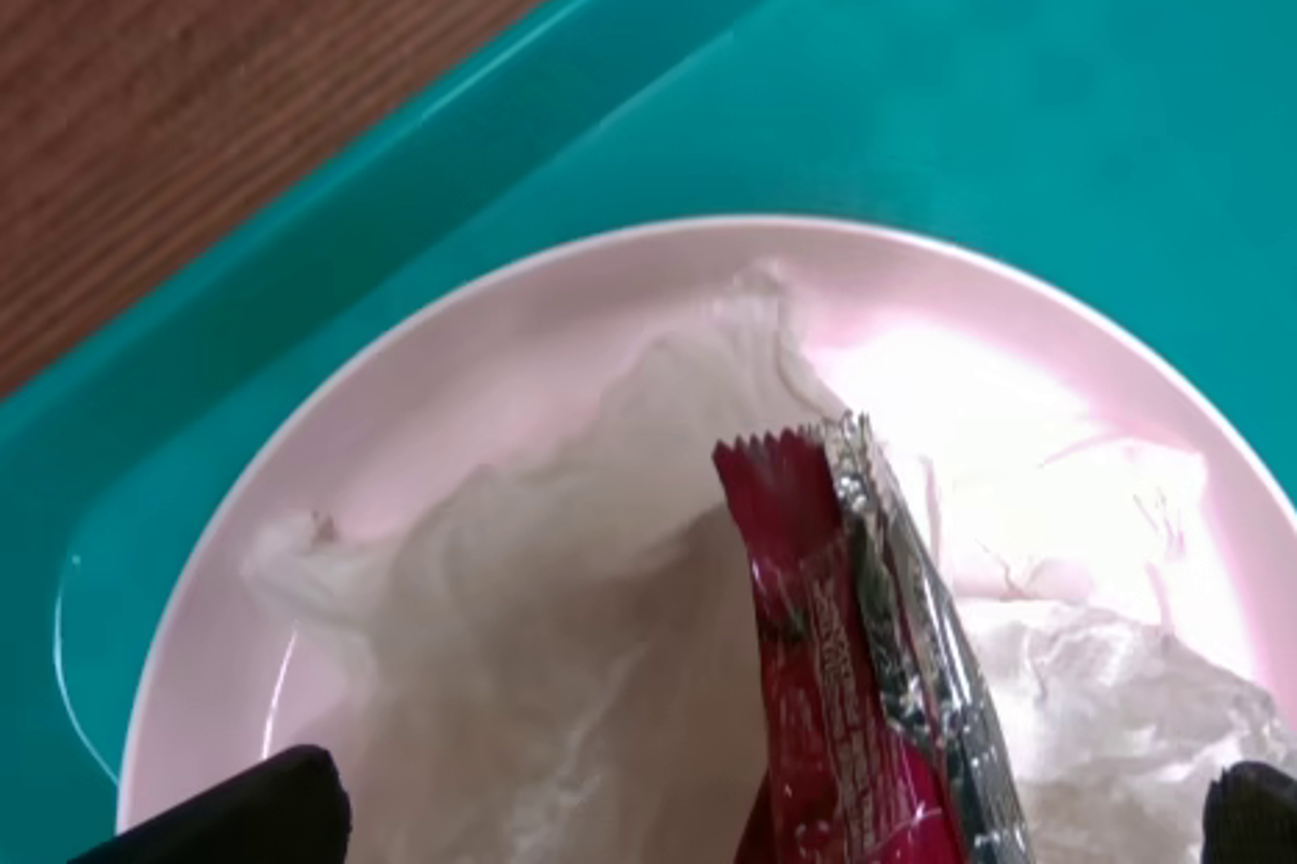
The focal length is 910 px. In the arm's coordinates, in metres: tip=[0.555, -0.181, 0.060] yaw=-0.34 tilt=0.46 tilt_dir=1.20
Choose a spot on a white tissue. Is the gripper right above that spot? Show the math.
White tissue: at (534, 626)
Spot straight below the gripper: (769, 786)
Error right in the picture ≈ -0.036 m
Error up in the picture ≈ 0.011 m
Picture right, in the arm's axes = (cos(yaw), sin(yaw)) = (cos(-0.34), sin(-0.34)) = (0.943, -0.333)
Picture up, in the arm's axes = (-sin(yaw), cos(yaw)) = (0.333, 0.943)
Move = error right × picture right + error up × picture up = -0.036 × (0.943, -0.333) + 0.011 × (0.333, 0.943) = (-0.030, 0.022) m
Target = tip + move = (0.555, -0.181) + (-0.030, 0.022) = (0.525, -0.159) m
Distance to move = √((-0.030)² + 0.022²) = 0.037 m
Lined up (within 0.02 m)? 0.037 ≥ 0.02, so no
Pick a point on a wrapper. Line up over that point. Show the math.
Wrapper: at (898, 820)
Spot straight below the gripper: (769, 786)
Error right in the picture ≈ 0.014 m
Error up in the picture ≈ -0.004 m
Picture right, in the arm's axes = (cos(yaw), sin(yaw)) = (cos(-0.34), sin(-0.34)) = (0.943, -0.333)
Picture up, in the arm's axes = (-sin(yaw), cos(yaw)) = (0.333, 0.943)
Move = error right × picture right + error up × picture up = 0.014 × (0.943, -0.333) + (-0.004) × (0.333, 0.943) = (0.012, -0.008) m
Target = tip + move = (0.555, -0.181) + (0.012, -0.008) = (0.567, -0.189) m
Distance to move = √(0.012² + (-0.008)²) = 0.014 m
Lined up to begin with (within 0.02 m)? 0.014 < 0.02, so yes
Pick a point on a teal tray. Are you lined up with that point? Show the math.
Teal tray: at (1242, 151)
Spot straight below the gripper: (769, 786)
Error right in the picture ≈ 0.080 m
Error up in the picture ≈ 0.091 m
Picture right, in the arm's axes = (cos(yaw), sin(yaw)) = (cos(-0.34), sin(-0.34)) = (0.943, -0.333)
Picture up, in the arm's axes = (-sin(yaw), cos(yaw)) = (0.333, 0.943)
Move = error right × picture right + error up × picture up = 0.080 × (0.943, -0.333) + 0.091 × (0.333, 0.943) = (0.106, 0.059) m
Target = tip + move = (0.555, -0.181) + (0.106, 0.059) = (0.661, -0.122) m
Distance to move = √(0.106² + 0.059²) = 0.121 m
Lined up (within 0.02 m)? 0.121 ≥ 0.02, so no
